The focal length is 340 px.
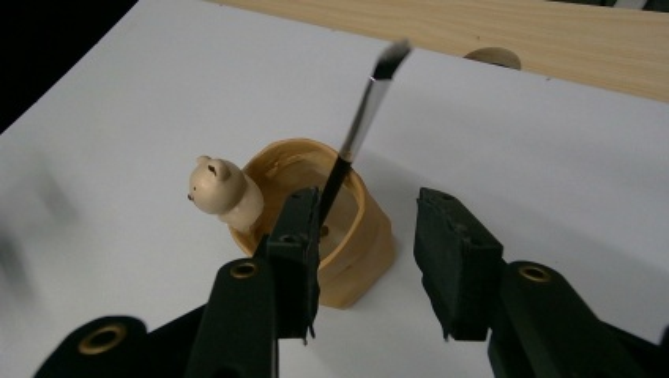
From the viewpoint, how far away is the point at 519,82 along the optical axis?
0.780ft

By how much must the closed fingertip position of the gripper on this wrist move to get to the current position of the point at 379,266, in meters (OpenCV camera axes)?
(0.016, 0.036, 0.076)

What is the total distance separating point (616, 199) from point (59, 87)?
2.178ft

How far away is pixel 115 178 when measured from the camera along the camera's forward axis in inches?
13.91

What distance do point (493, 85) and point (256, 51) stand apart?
9.52 inches

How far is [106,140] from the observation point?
0.393m

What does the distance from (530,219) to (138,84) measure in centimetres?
45.1

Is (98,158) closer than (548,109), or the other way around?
(548,109)

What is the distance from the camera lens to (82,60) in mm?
519

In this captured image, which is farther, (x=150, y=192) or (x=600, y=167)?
(x=150, y=192)

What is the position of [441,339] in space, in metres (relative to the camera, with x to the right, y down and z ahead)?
(0.057, 0.080, 0.182)

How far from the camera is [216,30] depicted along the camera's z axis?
0.414 meters

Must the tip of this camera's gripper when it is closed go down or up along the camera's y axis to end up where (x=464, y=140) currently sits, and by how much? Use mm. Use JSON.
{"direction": "up", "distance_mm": 39}

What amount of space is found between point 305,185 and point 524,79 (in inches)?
6.70

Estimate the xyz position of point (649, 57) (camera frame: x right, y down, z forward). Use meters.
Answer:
(0.218, -0.091, 0.237)

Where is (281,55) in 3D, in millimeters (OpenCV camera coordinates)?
(-53, -134, 345)

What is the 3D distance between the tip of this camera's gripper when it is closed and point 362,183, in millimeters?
43

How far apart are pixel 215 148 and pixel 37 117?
36.1 cm

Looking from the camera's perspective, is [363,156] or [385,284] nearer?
[385,284]

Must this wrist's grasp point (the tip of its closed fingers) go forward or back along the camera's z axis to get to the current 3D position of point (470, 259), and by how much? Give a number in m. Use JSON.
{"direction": "back", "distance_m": 0.042}

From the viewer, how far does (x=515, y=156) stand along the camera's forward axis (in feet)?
0.702

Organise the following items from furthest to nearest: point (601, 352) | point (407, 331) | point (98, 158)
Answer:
point (98, 158), point (407, 331), point (601, 352)

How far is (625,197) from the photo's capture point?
18.3 centimetres

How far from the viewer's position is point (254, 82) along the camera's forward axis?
13.38 inches

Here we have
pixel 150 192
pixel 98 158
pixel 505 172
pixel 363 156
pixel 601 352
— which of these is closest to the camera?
pixel 601 352

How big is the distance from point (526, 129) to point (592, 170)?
4.4 centimetres

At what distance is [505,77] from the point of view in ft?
0.797
